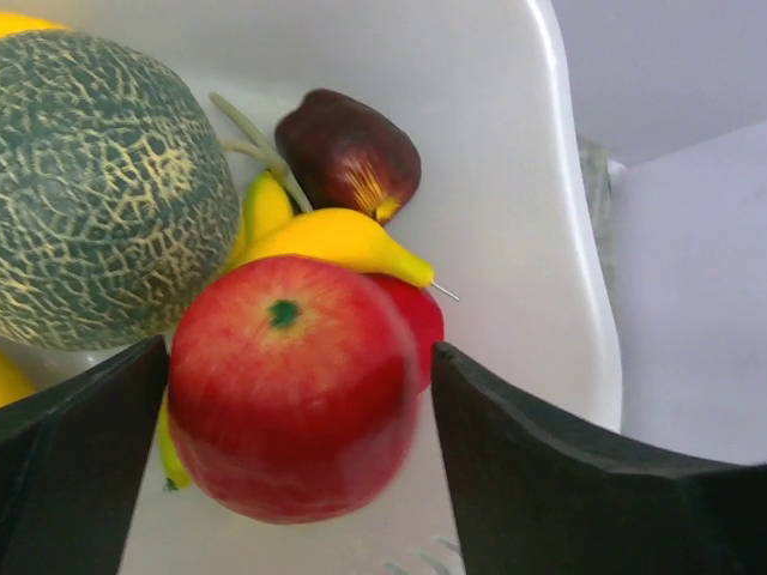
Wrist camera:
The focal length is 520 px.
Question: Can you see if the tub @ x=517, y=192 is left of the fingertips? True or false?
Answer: false

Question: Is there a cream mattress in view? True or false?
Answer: false

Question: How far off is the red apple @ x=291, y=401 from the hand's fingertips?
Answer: about 2.8 centimeters

